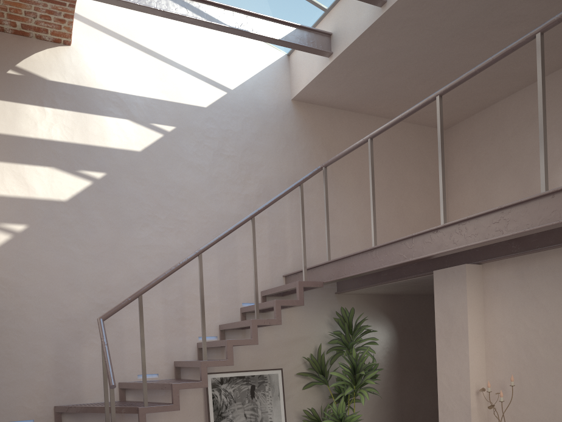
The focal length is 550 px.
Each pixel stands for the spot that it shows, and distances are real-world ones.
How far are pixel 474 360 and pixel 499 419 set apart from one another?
0.56 meters

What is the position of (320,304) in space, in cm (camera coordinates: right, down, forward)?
(46, 107, 650)

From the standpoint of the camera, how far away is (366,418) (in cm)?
641

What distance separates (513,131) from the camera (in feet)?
22.6

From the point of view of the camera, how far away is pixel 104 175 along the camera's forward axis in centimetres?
579

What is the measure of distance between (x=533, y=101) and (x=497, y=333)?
335 centimetres

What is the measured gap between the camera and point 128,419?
5248 millimetres

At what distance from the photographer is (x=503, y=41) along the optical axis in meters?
5.87

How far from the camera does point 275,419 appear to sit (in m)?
5.75

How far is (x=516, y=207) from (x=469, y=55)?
303 centimetres

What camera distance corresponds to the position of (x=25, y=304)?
5.16 meters

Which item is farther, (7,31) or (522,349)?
(7,31)

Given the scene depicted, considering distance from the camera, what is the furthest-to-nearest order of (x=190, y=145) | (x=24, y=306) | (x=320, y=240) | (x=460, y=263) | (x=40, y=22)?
(x=320, y=240) → (x=190, y=145) → (x=40, y=22) → (x=24, y=306) → (x=460, y=263)

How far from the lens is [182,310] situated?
577 centimetres

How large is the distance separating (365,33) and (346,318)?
2.81m

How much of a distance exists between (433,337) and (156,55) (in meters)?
4.63

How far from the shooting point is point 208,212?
617 centimetres

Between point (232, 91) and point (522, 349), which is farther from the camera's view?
point (232, 91)

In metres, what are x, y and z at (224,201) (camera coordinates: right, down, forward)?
(-0.62, -0.09, 6.28)

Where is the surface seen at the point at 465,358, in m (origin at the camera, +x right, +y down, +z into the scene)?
(1.54, 1.19, 4.39)

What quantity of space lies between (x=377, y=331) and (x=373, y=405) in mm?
928

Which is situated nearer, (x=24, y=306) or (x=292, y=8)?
(x=24, y=306)

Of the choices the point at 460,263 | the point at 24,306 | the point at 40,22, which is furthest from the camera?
the point at 40,22
